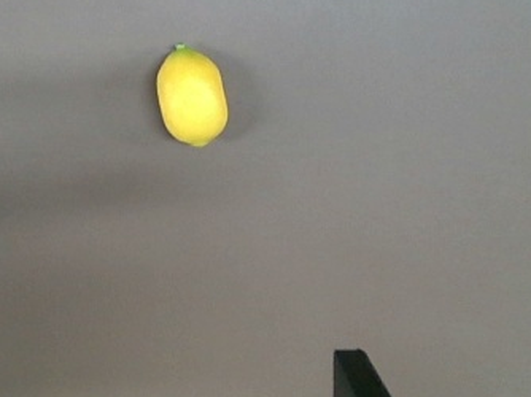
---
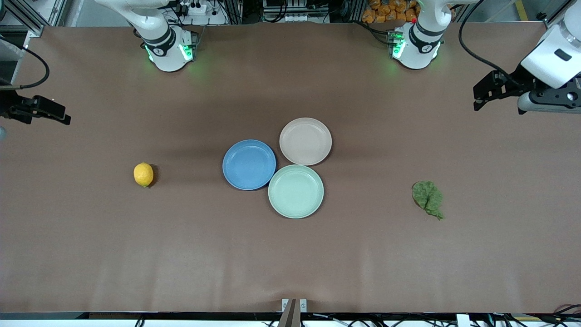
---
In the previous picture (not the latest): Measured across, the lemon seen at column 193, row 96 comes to 6 centimeters.
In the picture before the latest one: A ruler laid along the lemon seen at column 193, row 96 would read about 9 centimeters.
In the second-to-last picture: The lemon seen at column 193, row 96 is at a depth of 52 centimeters.
